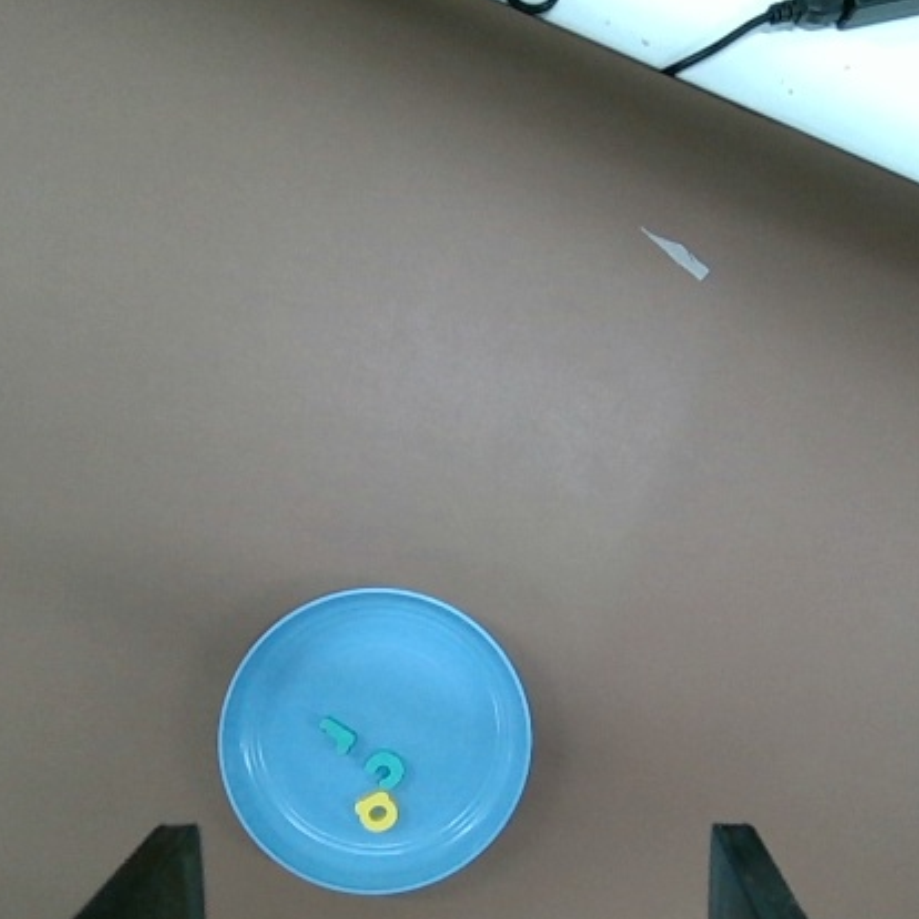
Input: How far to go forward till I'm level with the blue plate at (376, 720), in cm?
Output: Roughly 39.5cm
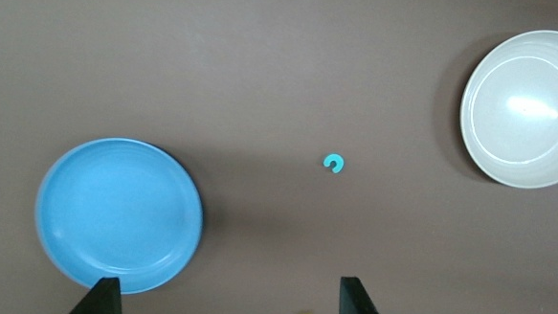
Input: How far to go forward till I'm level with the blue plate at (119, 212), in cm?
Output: Roughly 30.2cm
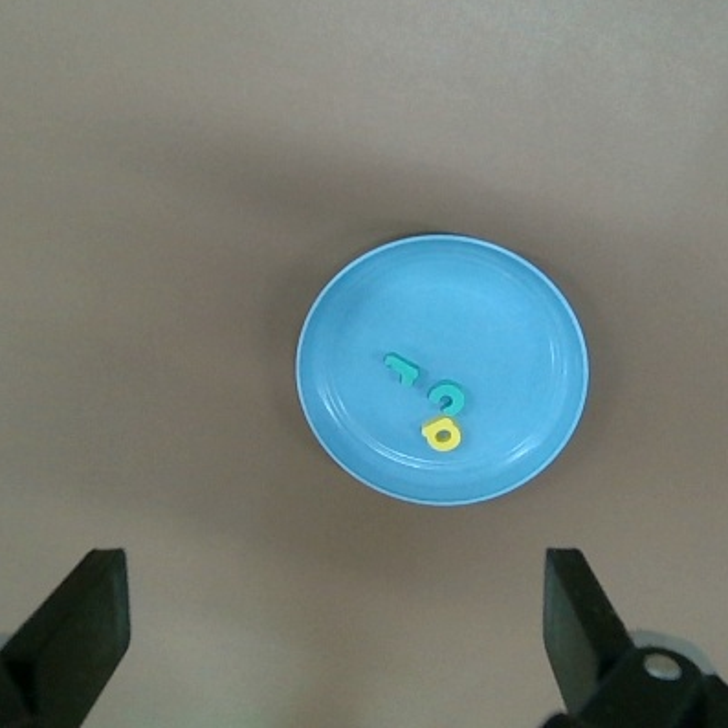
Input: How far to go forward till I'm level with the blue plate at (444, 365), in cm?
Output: Roughly 33.6cm
